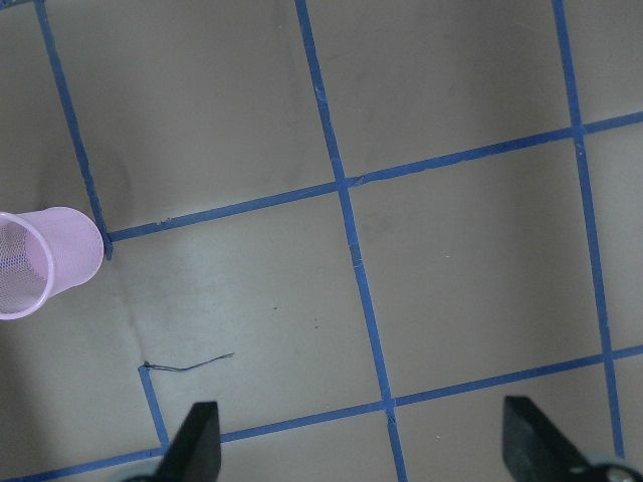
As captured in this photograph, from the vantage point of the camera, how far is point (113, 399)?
1.643 ft

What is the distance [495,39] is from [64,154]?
43.5 cm

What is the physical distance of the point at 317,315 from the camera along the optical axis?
19.19 inches

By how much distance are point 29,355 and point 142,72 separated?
31.9 cm

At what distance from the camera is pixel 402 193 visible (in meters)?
0.47

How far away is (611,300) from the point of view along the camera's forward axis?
1.593 feet

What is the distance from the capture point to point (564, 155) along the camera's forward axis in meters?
0.46

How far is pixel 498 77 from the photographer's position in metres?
0.45

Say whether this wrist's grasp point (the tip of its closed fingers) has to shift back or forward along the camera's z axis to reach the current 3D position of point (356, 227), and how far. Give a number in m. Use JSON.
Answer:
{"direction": "forward", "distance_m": 0.314}

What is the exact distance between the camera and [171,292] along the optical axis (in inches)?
19.03

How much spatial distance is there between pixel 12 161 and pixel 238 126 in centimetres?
22.9

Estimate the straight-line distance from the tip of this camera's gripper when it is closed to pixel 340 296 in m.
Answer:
0.32

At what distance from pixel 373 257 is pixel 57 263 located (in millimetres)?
287

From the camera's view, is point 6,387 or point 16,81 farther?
point 6,387

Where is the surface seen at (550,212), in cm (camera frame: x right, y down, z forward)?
(22.9, -2.9, 47.2)

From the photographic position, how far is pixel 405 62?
45.0 cm

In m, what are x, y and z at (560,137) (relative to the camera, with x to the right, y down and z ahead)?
(0.233, -0.103, 0.461)

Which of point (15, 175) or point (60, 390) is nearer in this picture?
point (15, 175)

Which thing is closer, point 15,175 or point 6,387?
point 15,175

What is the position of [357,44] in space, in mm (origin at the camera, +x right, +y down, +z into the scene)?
(32, -188, 447)

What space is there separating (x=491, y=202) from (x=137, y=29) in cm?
38.4

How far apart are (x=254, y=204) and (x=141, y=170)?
0.12 metres

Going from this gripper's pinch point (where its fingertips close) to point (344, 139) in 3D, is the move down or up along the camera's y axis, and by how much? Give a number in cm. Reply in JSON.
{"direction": "up", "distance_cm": 15.8}

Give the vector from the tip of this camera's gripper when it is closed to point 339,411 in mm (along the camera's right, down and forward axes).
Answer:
(5, 126, 343)

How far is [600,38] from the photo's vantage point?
1.466 ft
